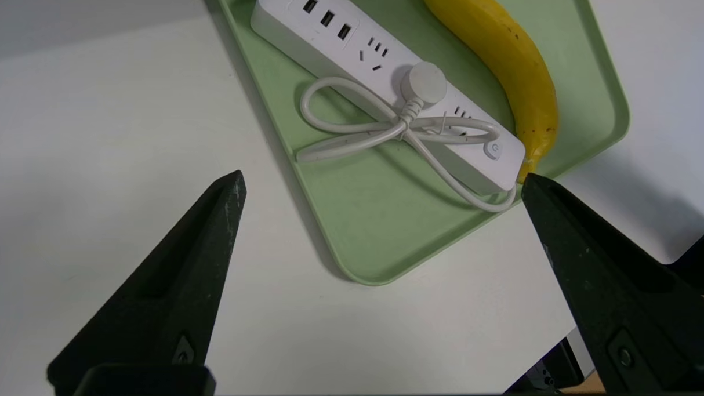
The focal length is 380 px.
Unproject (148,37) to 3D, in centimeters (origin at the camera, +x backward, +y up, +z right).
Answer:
(-24.0, 10.3, -13.2)

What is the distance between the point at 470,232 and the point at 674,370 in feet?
0.801

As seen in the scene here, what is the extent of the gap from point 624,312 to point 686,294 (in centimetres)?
1.2

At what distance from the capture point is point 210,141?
9.76 inches

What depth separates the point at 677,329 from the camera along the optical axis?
6.8 centimetres

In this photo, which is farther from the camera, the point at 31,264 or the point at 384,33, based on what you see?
the point at 384,33

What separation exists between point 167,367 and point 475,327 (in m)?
0.297

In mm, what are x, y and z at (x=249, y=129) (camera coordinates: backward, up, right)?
(-259, 47, -71)

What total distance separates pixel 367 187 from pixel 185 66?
15.0 centimetres

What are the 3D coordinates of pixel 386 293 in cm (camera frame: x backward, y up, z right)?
(-28.5, -7.3, 2.6)

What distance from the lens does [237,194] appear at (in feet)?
0.382

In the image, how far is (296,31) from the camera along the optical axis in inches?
9.58

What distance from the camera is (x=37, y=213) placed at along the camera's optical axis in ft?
0.686

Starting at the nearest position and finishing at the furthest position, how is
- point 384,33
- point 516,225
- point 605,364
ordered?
point 605,364, point 384,33, point 516,225

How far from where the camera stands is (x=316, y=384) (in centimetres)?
25.8

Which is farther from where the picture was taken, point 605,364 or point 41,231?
point 41,231

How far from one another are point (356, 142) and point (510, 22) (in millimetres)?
184

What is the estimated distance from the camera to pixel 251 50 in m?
0.261

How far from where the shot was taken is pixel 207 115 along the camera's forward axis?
0.249 m

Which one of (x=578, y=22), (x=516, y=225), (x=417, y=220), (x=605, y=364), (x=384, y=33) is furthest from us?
(x=578, y=22)

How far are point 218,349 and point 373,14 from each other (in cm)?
27.6

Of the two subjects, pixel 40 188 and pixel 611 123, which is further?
pixel 611 123

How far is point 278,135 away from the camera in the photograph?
26.6 centimetres
